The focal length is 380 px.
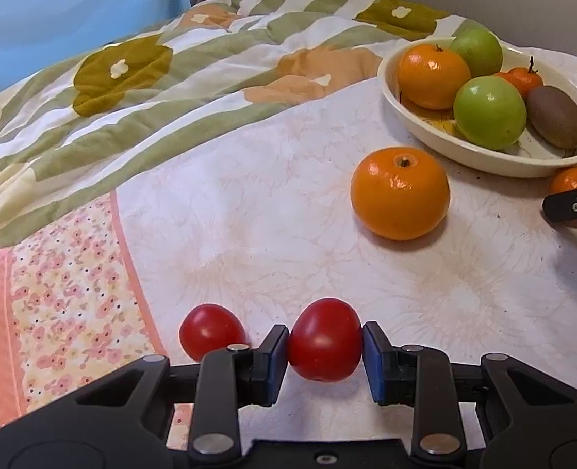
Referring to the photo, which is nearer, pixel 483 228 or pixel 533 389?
pixel 533 389

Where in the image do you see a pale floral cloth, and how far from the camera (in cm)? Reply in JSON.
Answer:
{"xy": [251, 219], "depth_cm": 24.7}

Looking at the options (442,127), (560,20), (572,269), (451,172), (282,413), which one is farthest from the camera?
(560,20)

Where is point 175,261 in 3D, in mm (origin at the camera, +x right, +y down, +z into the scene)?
(-71, 16, 234)

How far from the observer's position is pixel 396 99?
0.26 meters

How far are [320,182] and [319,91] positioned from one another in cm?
44.8

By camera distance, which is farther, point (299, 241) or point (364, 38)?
point (364, 38)

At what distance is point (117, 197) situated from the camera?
11.25 inches

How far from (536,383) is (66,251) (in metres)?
0.29

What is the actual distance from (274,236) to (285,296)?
4.4 cm

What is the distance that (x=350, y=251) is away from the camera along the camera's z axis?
22.1 centimetres

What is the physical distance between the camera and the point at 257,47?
0.73 m

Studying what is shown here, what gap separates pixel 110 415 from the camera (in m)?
0.07

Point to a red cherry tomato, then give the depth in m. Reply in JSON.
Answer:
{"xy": [324, 339], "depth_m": 0.136}

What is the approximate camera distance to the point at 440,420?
2.59 inches

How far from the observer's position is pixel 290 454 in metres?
0.06

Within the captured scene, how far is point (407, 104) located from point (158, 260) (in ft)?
0.74

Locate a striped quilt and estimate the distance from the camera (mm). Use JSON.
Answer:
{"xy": [137, 95], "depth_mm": 708}

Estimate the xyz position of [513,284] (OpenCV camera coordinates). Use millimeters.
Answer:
(128, 28, 191)

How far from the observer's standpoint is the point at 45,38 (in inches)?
39.14
